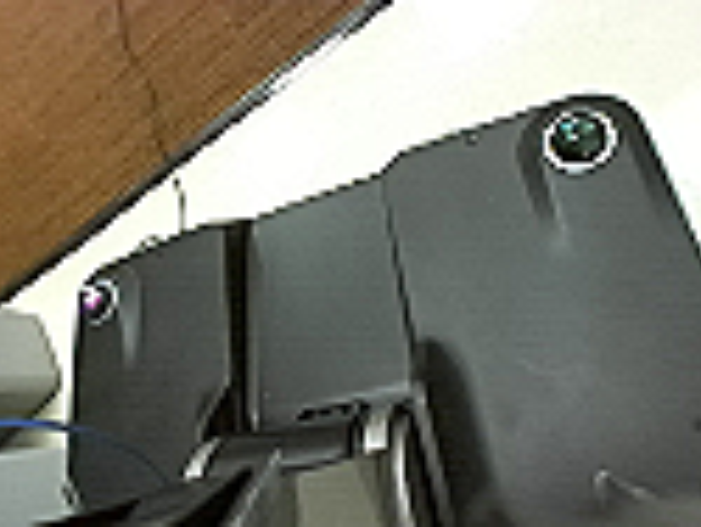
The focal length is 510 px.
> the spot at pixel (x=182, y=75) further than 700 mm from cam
yep
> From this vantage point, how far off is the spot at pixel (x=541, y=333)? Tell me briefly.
402 mm from the camera.
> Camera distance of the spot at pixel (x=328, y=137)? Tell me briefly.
It's roughly 807 mm from the lens.
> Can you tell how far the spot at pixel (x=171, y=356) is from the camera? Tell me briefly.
Somewhere near 532 mm.
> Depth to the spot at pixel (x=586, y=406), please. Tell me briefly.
Depth: 376 mm.
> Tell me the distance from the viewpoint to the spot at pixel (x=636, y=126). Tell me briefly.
Around 424 mm.
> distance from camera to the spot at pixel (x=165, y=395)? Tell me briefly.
The spot at pixel (x=165, y=395) sits about 521 mm away.
